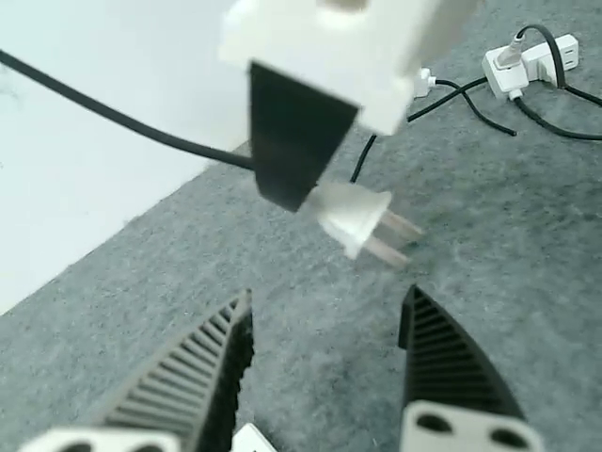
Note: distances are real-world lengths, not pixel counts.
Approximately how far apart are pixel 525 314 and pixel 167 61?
1.273 feet

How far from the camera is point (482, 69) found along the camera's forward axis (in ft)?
1.585

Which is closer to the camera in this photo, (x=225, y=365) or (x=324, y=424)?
(x=225, y=365)

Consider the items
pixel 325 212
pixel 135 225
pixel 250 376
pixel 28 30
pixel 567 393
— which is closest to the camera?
pixel 325 212

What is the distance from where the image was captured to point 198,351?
98 mm

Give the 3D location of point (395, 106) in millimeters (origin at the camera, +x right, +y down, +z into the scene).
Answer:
(19, -24, 86)

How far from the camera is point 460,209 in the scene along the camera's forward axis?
0.347m

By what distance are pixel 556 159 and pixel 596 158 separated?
0.092ft

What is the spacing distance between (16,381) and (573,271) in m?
0.425

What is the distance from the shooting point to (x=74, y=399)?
0.316 metres

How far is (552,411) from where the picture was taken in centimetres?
21.8

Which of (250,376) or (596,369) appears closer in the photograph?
(596,369)

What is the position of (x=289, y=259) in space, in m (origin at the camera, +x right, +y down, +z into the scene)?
(-0.009, 0.027, 0.360)

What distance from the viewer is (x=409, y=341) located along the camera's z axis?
0.340 feet

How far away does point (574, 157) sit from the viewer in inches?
13.65

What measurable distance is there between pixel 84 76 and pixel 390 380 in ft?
1.211

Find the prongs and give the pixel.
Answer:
[403, 224]

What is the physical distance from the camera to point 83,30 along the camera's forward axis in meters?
0.377
